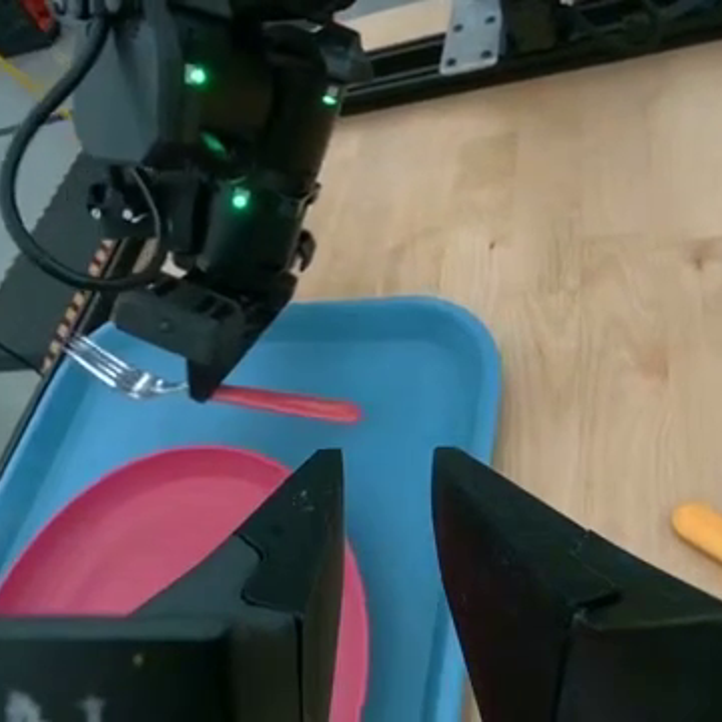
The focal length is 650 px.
distance from fingertips to the tray located at [398, 353] (cm): 32.8
Euclidean distance to the fork located at [135, 382] from fingertips (cm): 40.7
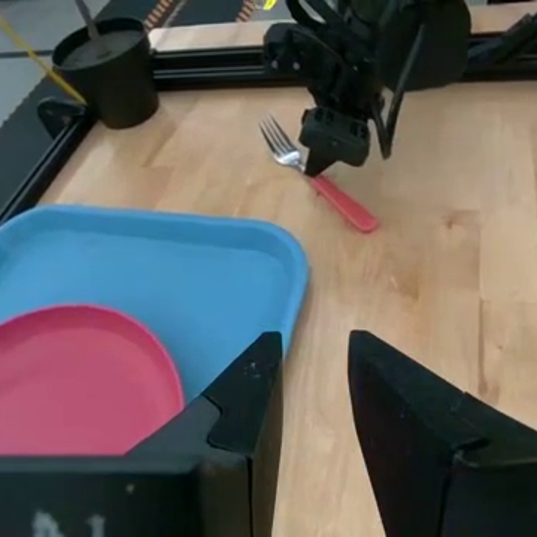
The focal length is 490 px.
distance from fingertips to the tray located at [202, 275] (cm): 35.0
